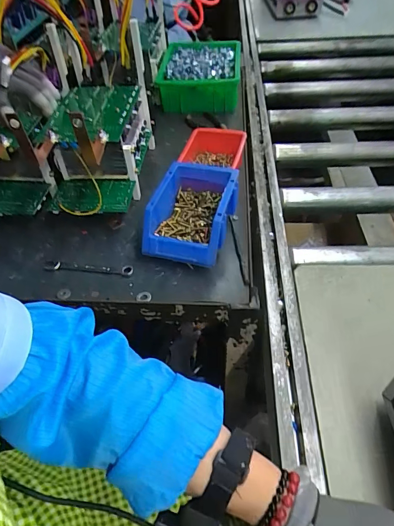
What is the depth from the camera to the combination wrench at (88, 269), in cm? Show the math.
Edges: (43, 266), (133, 271)
Physical size parallel to the image plane ≈ 12.9 cm
Size in the image = √((133 − 43)² + (271 − 266)²) = 90 px
Focal length ≈ 370 px
Depth = focal length × physical size ÷ size in the image = 370 × 12.9 ÷ 90 = 53.0 cm
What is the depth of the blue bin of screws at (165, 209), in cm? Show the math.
Edges: (199, 163), (179, 262)
Physical size parallel to the image plane ≈ 14.7 cm
Size in the image = √((199 − 179)² + (262 − 163)²) = 101 px
Depth = focal length × physical size ÷ size in the image = 370 × 14.7 ÷ 101 = 53.9 cm
